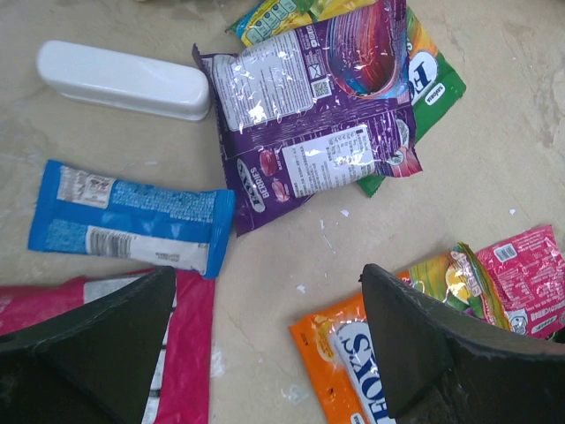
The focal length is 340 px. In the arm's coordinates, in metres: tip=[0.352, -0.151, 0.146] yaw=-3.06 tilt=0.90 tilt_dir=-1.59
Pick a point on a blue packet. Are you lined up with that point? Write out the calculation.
Blue packet: at (89, 214)
Going straight down, the gripper lands at: (253, 256)
Offset right in the image: about -0.113 m
Offset up in the image: about 0.030 m
Image right, in the arm's axes = (cos(yaw), sin(yaw)) = (cos(-3.06), sin(-3.06)) = (-0.997, -0.082)
Image up, in the arm's axes = (-sin(yaw), cos(yaw)) = (0.082, -0.997)
Move = offset right * image right + offset up * image up = -0.113 * (-0.997, -0.082) + 0.030 * (0.082, -0.997) = (0.115, -0.021) m
Goal = tip + move = (0.352, -0.151) + (0.115, -0.021) = (0.467, -0.172) m
Distance to move = sqrt(0.115^2 + (-0.021)^2) = 0.117 m
Lined up (within 0.02 m)? 0.117 >= 0.02, so no
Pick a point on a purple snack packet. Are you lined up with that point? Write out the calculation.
Purple snack packet: at (314, 114)
Going straight down, the gripper lands at: (253, 256)
Offset right in the image: about 0.038 m
Offset up in the image: about 0.099 m
Image right, in the arm's axes = (cos(yaw), sin(yaw)) = (cos(-3.06), sin(-3.06)) = (-0.997, -0.082)
Image up, in the arm's axes = (-sin(yaw), cos(yaw)) = (0.082, -0.997)
Move = offset right * image right + offset up * image up = 0.038 * (-0.997, -0.082) + 0.099 * (0.082, -0.997) = (-0.030, -0.102) m
Goal = tip + move = (0.352, -0.151) + (-0.030, -0.102) = (0.322, -0.253) m
Distance to move = sqrt((-0.030)^2 + (-0.102)^2) = 0.106 m
Lined up (within 0.02 m)? 0.106 >= 0.02, so no
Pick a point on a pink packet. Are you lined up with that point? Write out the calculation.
Pink packet: at (524, 264)
Going straight down, the gripper lands at: (253, 256)
Offset right in the image: about 0.246 m
Offset up in the image: about -0.008 m
Image right, in the arm's axes = (cos(yaw), sin(yaw)) = (cos(-3.06), sin(-3.06)) = (-0.997, -0.082)
Image up, in the arm's axes = (-sin(yaw), cos(yaw)) = (0.082, -0.997)
Move = offset right * image right + offset up * image up = 0.246 * (-0.997, -0.082) + (-0.008) * (0.082, -0.997) = (-0.246, -0.012) m
Goal = tip + move = (0.352, -0.151) + (-0.246, -0.012) = (0.106, -0.163) m
Distance to move = sqrt((-0.246)^2 + (-0.012)^2) = 0.246 m
Lined up (within 0.02 m)? 0.246 >= 0.02, so no
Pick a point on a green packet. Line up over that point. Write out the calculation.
Green packet: at (436, 86)
Going straight down, the gripper lands at: (253, 256)
Offset right in the image: about 0.158 m
Offset up in the image: about 0.148 m
Image right, in the arm's axes = (cos(yaw), sin(yaw)) = (cos(-3.06), sin(-3.06)) = (-0.997, -0.082)
Image up, in the arm's axes = (-sin(yaw), cos(yaw)) = (0.082, -0.997)
Move = offset right * image right + offset up * image up = 0.158 * (-0.997, -0.082) + 0.148 * (0.082, -0.997) = (-0.145, -0.161) m
Goal = tip + move = (0.352, -0.151) + (-0.145, -0.161) = (0.207, -0.312) m
Distance to move = sqrt((-0.145)^2 + (-0.161)^2) = 0.217 m
Lined up before the move (within 0.02 m)? 0.217 >= 0.02, so no
